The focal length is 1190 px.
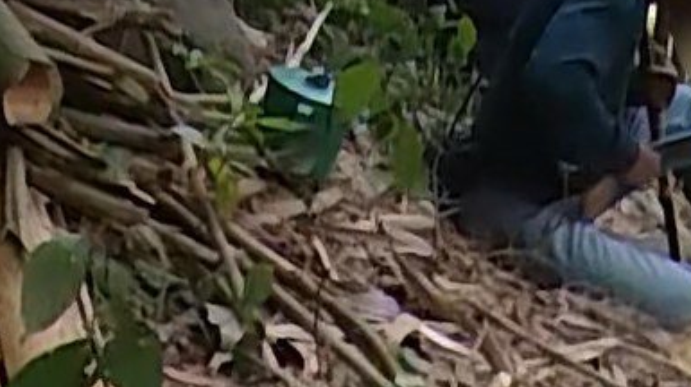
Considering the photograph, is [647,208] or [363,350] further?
[647,208]

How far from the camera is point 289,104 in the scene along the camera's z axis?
1.726 m

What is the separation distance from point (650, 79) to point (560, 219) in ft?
1.155

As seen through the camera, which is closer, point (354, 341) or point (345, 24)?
point (354, 341)

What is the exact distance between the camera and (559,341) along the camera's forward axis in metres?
1.661

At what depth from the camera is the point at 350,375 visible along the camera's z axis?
1.171 metres

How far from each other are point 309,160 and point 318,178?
37 millimetres

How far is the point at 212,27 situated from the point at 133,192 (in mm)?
528

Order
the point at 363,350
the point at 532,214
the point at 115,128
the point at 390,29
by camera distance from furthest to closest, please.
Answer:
the point at 390,29 → the point at 532,214 → the point at 115,128 → the point at 363,350

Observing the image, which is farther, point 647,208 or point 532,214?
point 647,208

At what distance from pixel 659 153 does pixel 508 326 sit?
28.58 inches

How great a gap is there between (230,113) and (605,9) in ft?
2.083

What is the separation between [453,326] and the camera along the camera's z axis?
1.413m

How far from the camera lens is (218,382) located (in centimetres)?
108.1

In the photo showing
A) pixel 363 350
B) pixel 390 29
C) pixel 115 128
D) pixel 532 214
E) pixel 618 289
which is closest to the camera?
pixel 363 350

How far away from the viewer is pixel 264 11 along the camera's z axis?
277.0 cm

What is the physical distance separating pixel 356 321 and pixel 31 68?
428 mm

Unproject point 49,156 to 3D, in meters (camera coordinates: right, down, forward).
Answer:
(-0.312, -0.039, 1.244)

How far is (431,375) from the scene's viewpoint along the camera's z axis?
4.207 ft

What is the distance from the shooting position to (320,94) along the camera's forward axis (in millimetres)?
1672

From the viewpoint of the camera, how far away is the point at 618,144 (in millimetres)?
1987

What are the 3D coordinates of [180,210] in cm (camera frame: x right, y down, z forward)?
(-18.2, 1.9, 130.5)

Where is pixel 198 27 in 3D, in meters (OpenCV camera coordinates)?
(-0.219, -0.247, 1.762)
